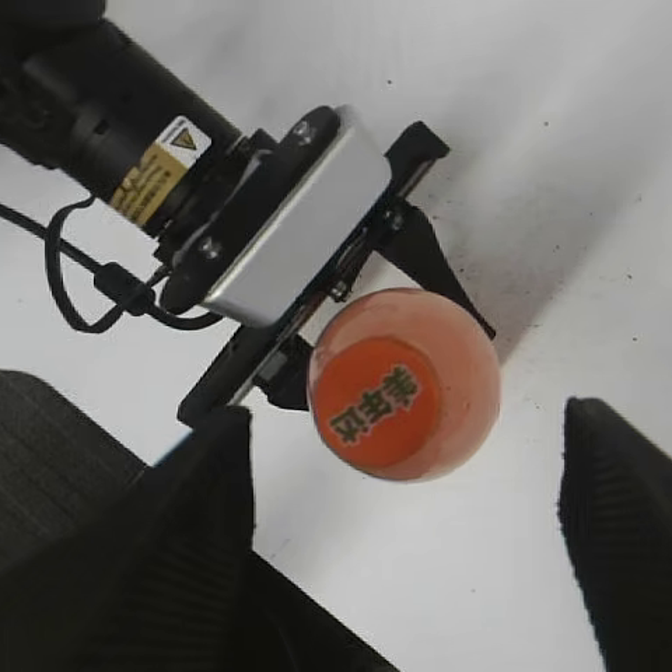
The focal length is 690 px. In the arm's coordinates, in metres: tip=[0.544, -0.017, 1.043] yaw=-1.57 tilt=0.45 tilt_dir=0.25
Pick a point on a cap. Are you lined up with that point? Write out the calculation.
Cap: pixel (381, 396)
Spot straight below the gripper: (423, 426)
Gap right in the image ≈ -0.009 m
Gap up in the image ≈ 0.006 m
Image right, in the arm's axes = (cos(yaw), sin(yaw)) = (cos(-1.57), sin(-1.57)) = (0.001, -1.000)
Image up, in the arm's axes = (-sin(yaw), cos(yaw)) = (1.000, 0.001)
Move = gap right * image right + gap up * image up = -0.009 * (0.001, -1.000) + 0.006 * (1.000, 0.001) = (0.006, 0.009) m
Goal = tip + move = (0.544, -0.017) + (0.006, 0.009) = (0.550, -0.008) m
Distance to move = sqrt(0.006^2 + 0.009^2) = 0.011 m
Lined up (within 0.02 m)? 0.011 < 0.02, so yes
